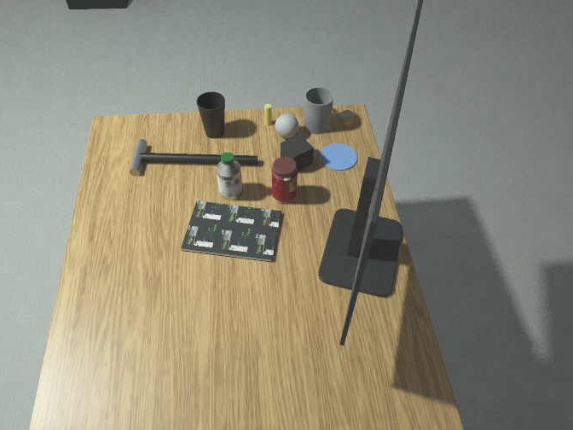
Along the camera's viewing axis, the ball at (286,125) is 4.4ft out.
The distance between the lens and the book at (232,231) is 3.9ft.
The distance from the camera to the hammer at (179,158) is 4.3ft.
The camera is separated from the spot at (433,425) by 3.0ft.
